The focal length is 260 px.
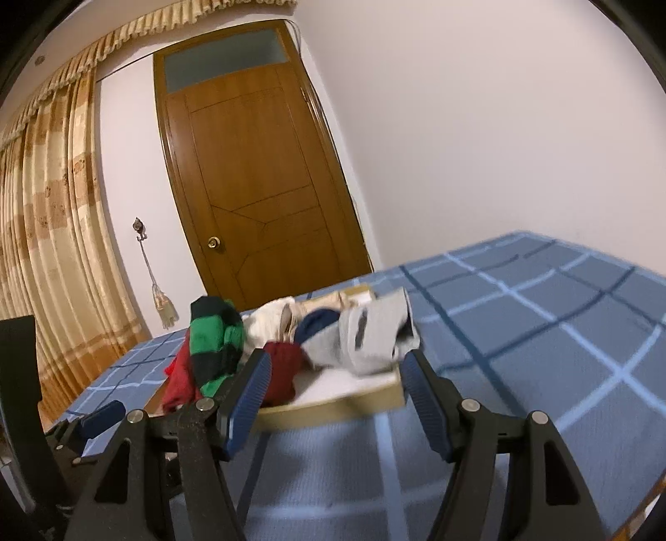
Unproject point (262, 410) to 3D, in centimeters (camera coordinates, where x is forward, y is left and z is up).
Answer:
(19.8, 6.4, -10.8)

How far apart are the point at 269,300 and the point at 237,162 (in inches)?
30.12

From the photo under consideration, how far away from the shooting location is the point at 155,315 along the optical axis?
1143mm

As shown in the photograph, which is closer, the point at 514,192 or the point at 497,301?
the point at 497,301

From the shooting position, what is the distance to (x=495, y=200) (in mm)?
583

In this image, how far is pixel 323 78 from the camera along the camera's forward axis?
1133 mm

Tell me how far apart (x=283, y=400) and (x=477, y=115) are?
2.501ft

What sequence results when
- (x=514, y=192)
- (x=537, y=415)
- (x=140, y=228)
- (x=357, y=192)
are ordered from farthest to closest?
1. (x=357, y=192)
2. (x=140, y=228)
3. (x=514, y=192)
4. (x=537, y=415)

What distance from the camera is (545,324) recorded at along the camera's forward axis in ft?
0.668

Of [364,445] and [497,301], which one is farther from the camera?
[497,301]

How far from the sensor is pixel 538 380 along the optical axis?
0.490 feet

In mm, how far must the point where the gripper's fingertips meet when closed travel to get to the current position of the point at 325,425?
107

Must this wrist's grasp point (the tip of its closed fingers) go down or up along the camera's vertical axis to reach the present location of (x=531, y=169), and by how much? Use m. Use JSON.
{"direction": "up", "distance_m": 0.313}

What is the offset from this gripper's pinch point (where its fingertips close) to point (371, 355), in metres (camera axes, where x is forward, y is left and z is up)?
(0.080, -0.030, -0.022)

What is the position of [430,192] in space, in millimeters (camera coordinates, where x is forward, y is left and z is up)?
(848, -349, 344)

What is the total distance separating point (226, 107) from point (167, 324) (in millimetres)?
1240

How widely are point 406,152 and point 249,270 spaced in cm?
94.1

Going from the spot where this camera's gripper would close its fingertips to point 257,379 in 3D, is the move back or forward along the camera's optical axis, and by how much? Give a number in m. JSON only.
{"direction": "back", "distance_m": 0.033}

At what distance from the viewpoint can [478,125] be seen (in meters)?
0.507

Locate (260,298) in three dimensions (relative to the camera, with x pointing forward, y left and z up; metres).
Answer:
(1.325, 0.401, -0.064)

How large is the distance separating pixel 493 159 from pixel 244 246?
115.8 centimetres

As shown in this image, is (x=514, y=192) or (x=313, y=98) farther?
(x=313, y=98)

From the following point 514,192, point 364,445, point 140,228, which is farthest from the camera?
point 140,228

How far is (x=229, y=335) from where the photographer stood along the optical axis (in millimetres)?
256

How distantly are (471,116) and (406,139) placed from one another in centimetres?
34.2

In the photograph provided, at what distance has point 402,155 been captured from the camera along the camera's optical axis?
0.893m

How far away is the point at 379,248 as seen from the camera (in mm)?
1444
